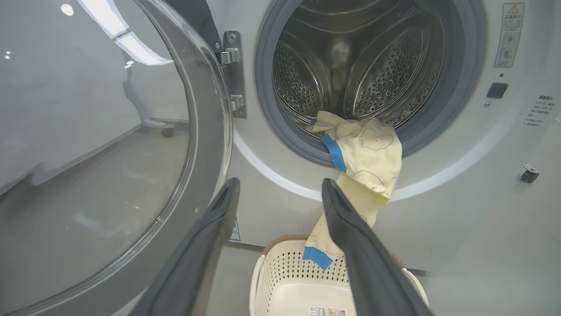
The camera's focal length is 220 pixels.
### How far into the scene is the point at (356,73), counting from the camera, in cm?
about 65.9 centimetres

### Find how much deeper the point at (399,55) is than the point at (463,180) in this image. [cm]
about 23.5 centimetres

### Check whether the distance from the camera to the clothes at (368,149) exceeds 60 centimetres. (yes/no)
no

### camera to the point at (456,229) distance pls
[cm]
about 44.8 centimetres

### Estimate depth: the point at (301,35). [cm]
about 61.6 centimetres

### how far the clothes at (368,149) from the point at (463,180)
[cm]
about 17.6 centimetres

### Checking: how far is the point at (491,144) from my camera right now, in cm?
about 34.0 centimetres

